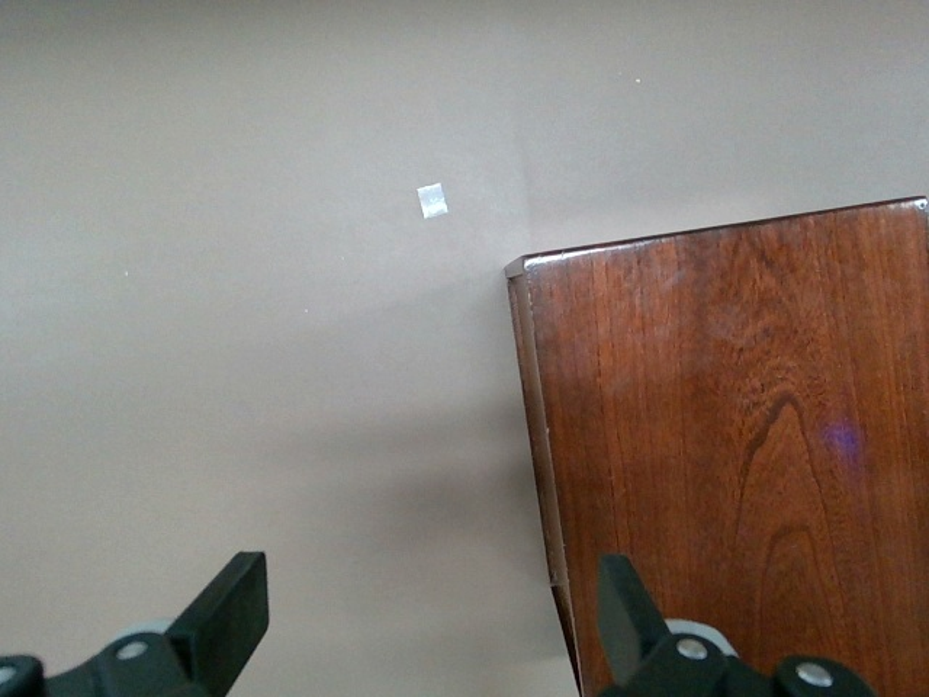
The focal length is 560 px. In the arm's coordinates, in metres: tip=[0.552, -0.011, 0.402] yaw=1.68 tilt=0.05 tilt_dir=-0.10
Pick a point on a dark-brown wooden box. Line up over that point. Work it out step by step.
Dark-brown wooden box: at (727, 378)
Going straight down, the gripper lands at: (463, 361)
Offset right in the image ≈ 0.174 m
Offset up in the image ≈ 0.017 m (measured in the arm's xy plane; from this camera angle, the point appears below the landing spot)
Image right, in the arm's axes = (cos(yaw), sin(yaw)) = (cos(1.68), sin(1.68)) = (-0.109, 0.994)
Image up, in the arm's axes = (-sin(yaw), cos(yaw)) = (-0.994, -0.109)
Move = offset right × image right + offset up × image up = 0.174 × (-0.109, 0.994) + 0.017 × (-0.994, -0.109) = (-0.036, 0.171) m
Target = tip + move = (0.552, -0.011) + (-0.036, 0.171) = (0.516, 0.160) m
Distance to move = √((-0.036)² + 0.171²) = 0.175 m
Already lined up (within 0.02 m)? 0.175 ≥ 0.02, so no
